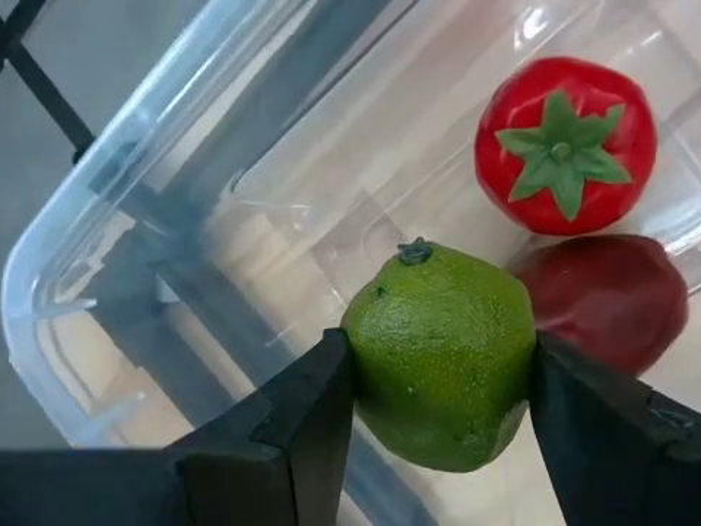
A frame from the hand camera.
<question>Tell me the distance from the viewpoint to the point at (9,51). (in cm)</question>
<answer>144.6 cm</answer>
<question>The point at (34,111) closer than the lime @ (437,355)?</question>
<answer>nope</answer>
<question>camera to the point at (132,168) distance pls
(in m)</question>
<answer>0.125 m</answer>
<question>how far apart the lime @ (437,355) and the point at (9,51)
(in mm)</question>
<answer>1787 mm</answer>
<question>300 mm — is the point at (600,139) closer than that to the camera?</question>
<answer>yep</answer>
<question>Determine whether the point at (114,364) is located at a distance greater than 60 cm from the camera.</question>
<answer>nope</answer>
